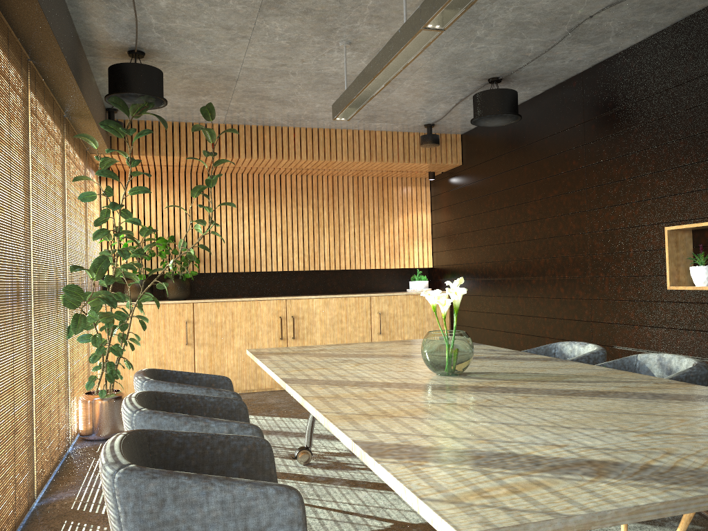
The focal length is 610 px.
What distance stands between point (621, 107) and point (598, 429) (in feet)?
14.2

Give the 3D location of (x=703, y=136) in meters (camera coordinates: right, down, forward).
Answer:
(2.70, -1.00, 4.74)

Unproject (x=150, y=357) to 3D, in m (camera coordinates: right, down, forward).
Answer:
(-2.63, 1.18, 7.91)

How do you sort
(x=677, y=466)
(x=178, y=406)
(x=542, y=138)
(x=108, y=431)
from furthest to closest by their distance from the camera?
1. (x=542, y=138)
2. (x=108, y=431)
3. (x=178, y=406)
4. (x=677, y=466)

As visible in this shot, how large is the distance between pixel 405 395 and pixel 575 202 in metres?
4.14

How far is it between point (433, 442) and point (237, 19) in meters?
3.82

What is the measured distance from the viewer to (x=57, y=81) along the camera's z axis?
471cm

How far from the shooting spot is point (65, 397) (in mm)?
5408

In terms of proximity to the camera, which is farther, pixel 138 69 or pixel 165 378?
pixel 138 69

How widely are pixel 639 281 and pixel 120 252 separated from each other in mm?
4649

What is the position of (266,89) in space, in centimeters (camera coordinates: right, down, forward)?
(-92, -184, 642)

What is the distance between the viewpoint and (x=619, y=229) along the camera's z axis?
5.66 m

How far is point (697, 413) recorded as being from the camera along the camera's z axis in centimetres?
233

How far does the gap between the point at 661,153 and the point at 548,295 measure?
208 centimetres

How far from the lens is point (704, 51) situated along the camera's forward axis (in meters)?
4.72

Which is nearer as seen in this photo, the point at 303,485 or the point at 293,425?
the point at 303,485

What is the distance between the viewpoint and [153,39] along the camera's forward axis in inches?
198

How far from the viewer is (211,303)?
814 cm

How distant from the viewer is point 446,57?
5.62 metres

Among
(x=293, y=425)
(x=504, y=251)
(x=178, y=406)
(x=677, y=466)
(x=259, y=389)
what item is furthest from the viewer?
(x=259, y=389)

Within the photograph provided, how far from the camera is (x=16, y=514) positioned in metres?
3.68

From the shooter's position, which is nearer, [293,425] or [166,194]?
[293,425]

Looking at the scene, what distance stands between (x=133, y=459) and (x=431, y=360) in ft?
5.52
